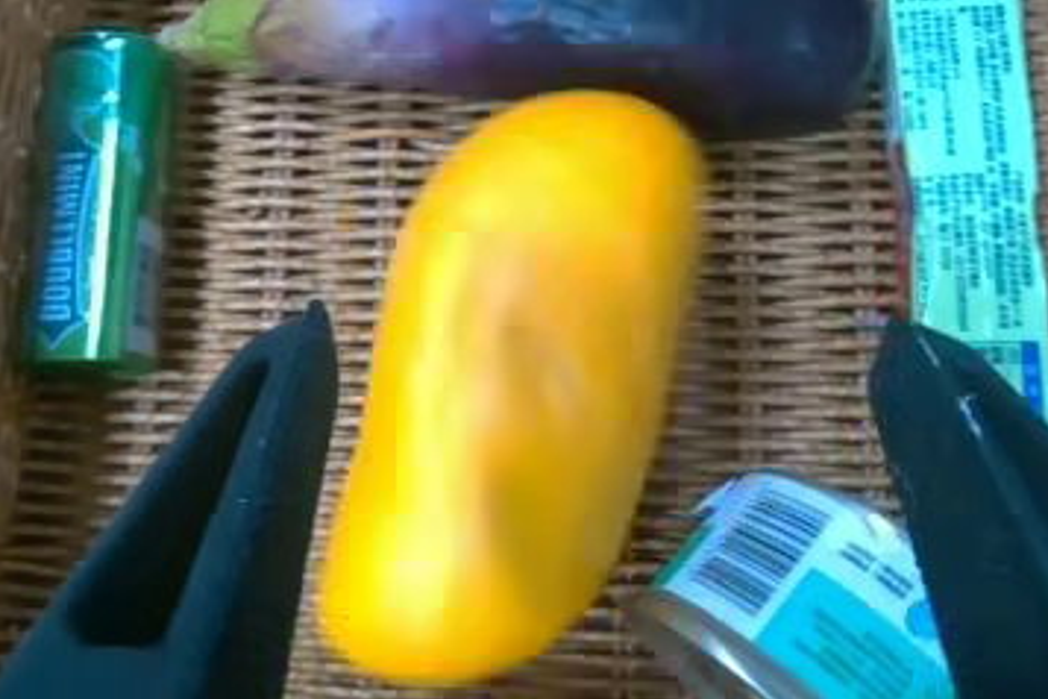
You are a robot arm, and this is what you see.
Operator: Work out which of the yellow fruit and the eggplant is closer to the camera.
Robot: the yellow fruit
Operator: The green-label tin and the green pack: which is further from the camera?
Robot: the green pack
Operator: Is the width of the green pack above 0.06 m? Return a boolean.
Robot: false
Operator: What's the span of the green pack along its longest direction in m?
Robot: 0.085 m
Operator: Estimate the true distance between the green-label tin @ column 832, row 635 and the yellow fruit @ column 512, row 386. Use m.
Robot: 0.067 m
